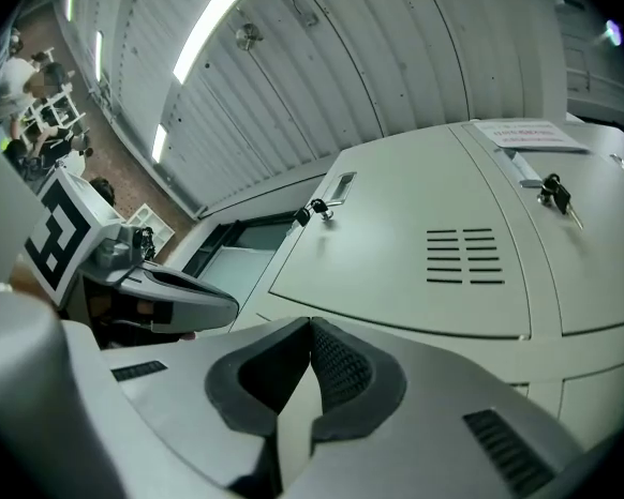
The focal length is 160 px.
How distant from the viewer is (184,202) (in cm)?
338.6

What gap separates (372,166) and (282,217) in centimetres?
193.0

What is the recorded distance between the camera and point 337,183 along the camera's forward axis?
1.027ft

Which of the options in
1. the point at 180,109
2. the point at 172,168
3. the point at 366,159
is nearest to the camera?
the point at 366,159

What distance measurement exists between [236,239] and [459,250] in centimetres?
297.7

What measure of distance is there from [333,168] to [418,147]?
0.20 m

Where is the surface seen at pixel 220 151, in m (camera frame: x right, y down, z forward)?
(-1.361, -1.442, 1.966)

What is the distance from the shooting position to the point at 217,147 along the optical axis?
1.92 metres

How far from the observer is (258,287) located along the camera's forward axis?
0.750ft

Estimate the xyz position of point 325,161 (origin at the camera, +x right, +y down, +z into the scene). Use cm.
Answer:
(13.9, -89.3, 150.4)

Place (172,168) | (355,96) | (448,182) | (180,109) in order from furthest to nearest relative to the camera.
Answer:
(172,168) > (180,109) > (355,96) > (448,182)

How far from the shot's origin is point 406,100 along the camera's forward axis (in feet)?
2.68

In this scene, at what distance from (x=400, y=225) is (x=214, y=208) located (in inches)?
156.27

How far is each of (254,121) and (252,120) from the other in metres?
0.03

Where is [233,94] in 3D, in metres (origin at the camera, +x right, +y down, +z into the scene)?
(-0.835, -1.634, 1.185)

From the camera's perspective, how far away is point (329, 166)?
56.60 inches

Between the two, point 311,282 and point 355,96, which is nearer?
point 311,282

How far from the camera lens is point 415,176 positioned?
209mm

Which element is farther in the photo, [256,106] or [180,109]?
[180,109]

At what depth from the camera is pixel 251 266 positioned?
1773 millimetres

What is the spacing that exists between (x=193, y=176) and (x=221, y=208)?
3.269ft

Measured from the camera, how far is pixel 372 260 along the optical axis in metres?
0.17

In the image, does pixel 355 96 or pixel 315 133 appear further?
pixel 315 133
